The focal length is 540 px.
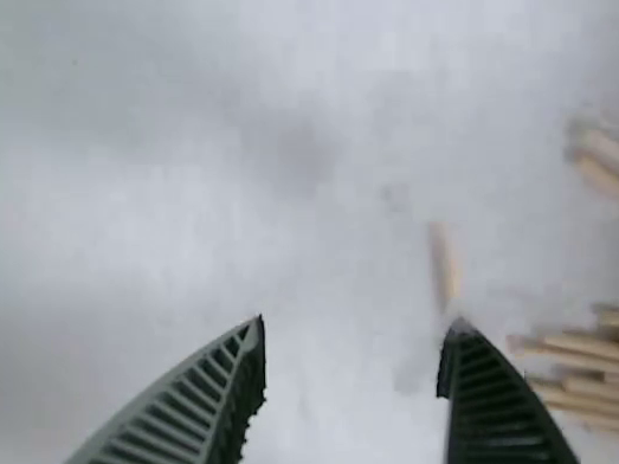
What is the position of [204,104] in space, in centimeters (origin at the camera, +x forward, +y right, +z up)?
(15.5, -3.1, 3.7)

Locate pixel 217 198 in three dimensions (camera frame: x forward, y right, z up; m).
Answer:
(0.167, -0.029, 0.011)

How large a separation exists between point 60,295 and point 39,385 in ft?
0.14

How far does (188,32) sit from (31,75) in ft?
0.15

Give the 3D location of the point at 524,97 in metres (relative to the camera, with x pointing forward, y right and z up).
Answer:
(0.159, 0.062, 0.039)

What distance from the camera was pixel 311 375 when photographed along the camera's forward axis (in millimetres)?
198

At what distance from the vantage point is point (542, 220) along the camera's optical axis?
0.572 feet

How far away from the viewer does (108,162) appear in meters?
0.16

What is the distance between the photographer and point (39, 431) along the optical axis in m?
0.21

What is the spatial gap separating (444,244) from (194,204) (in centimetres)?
8.1

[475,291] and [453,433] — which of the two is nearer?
[453,433]

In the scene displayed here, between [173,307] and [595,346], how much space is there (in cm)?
14.8

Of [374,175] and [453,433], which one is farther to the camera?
[374,175]

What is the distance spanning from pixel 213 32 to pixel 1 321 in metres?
0.12

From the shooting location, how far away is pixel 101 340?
7.43 inches

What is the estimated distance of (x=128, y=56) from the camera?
14.8 centimetres

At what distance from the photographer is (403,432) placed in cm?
21.1

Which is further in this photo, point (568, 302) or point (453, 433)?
point (568, 302)

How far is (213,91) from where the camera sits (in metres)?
0.15

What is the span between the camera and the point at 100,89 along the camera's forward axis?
15.2cm
